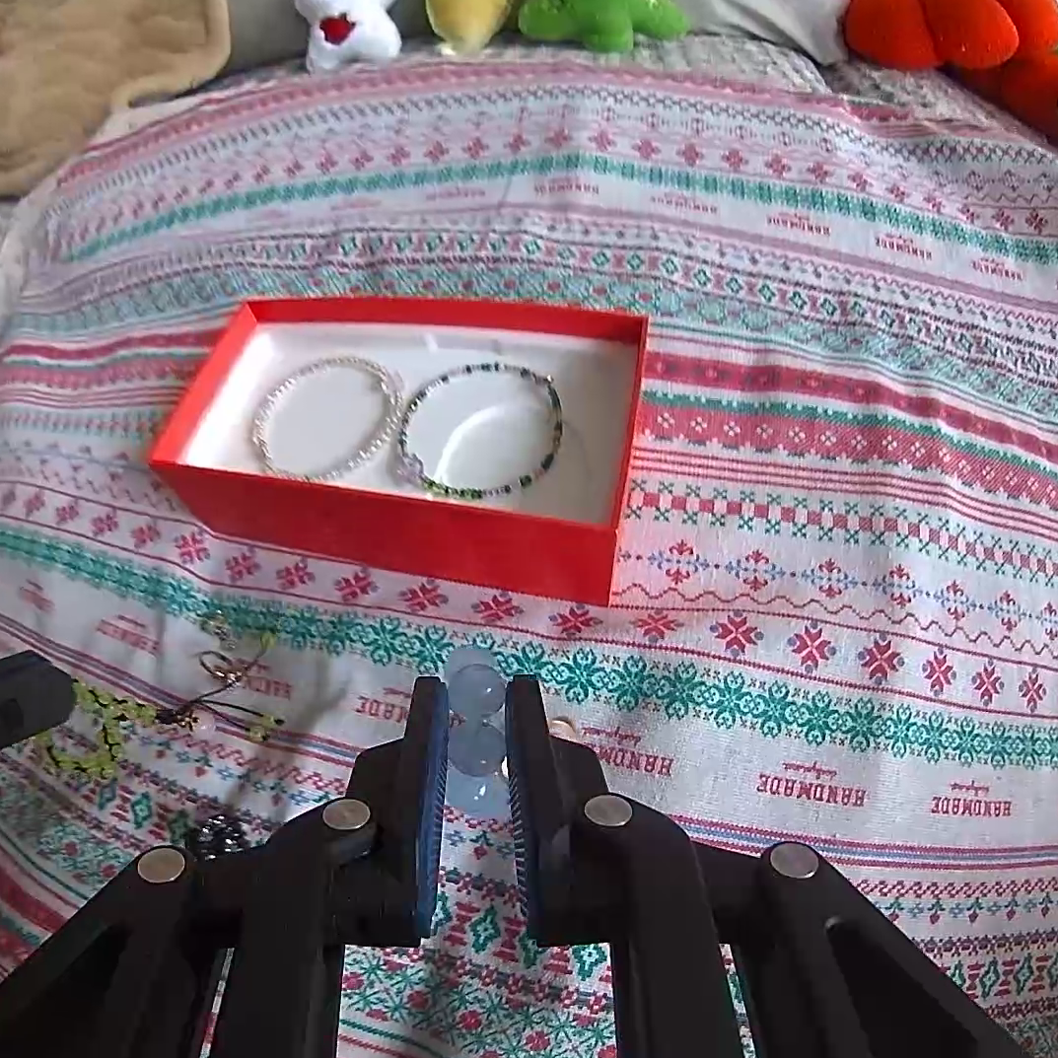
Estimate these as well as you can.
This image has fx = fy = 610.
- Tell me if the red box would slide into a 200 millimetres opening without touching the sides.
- yep
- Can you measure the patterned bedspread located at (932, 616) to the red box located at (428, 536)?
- approx. 198 millimetres
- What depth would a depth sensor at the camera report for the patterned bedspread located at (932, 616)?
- approx. 188 millimetres
